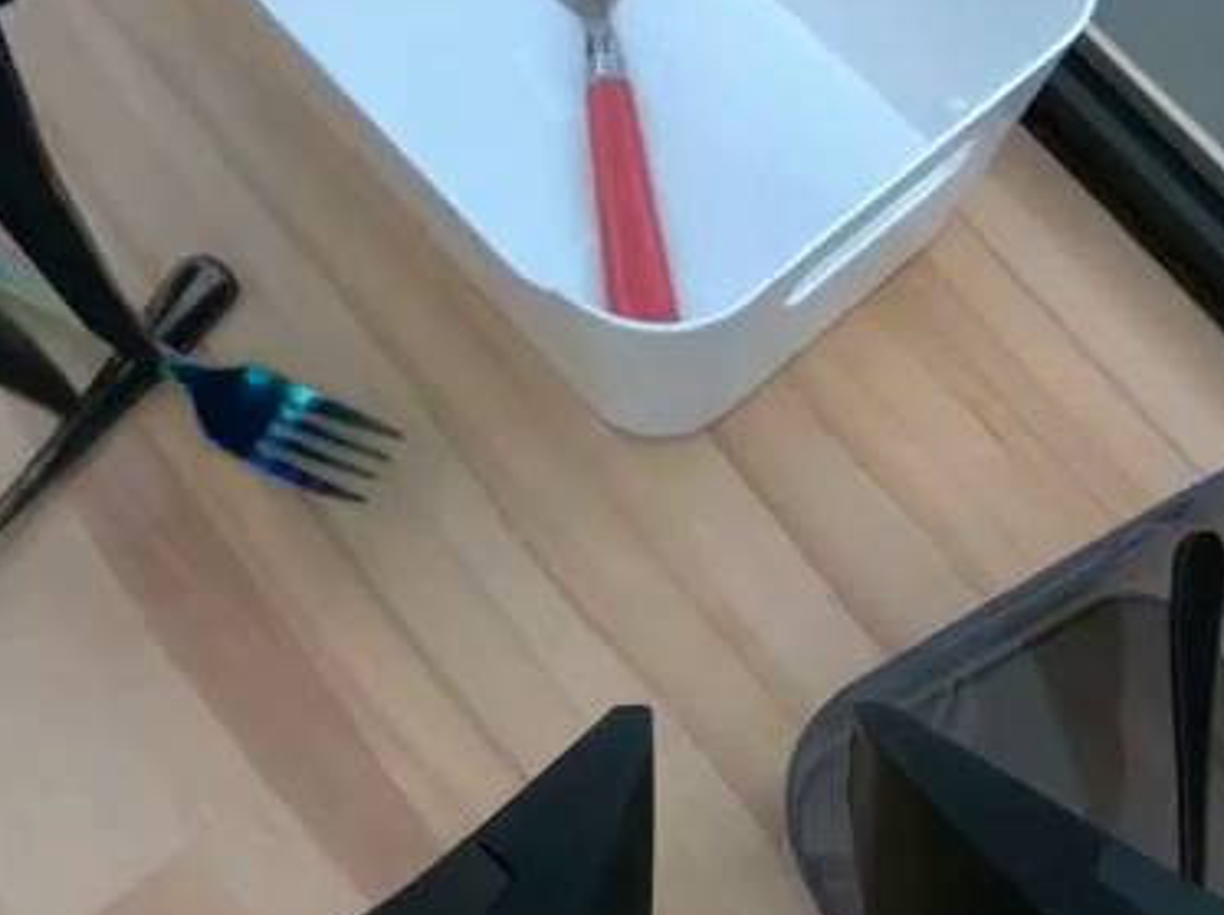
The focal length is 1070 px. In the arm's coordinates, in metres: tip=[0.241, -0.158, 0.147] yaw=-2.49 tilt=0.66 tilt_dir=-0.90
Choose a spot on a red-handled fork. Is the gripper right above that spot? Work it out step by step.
Red-handled fork: at (615, 162)
Going straight down, the gripper lands at: (716, 824)
Error right in the picture ≈ -0.026 m
Error up in the picture ≈ 0.173 m
Picture right, in the arm's axes = (cos(yaw), sin(yaw)) = (cos(-2.49), sin(-2.49)) = (-0.795, -0.606)
Picture up, in the arm's axes = (-sin(yaw), cos(yaw)) = (0.606, -0.795)
Move = error right · picture right + error up · picture up = -0.026 · (-0.795, -0.606) + 0.173 · (0.606, -0.795) = (0.126, -0.122) m
Target = tip + move = (0.241, -0.158) + (0.126, -0.122) = (0.367, -0.280) m
Length of the move = √(0.126² + (-0.122)²) = 0.175 m
Lined up (within 0.02 m)? 0.175 ≥ 0.02, so no
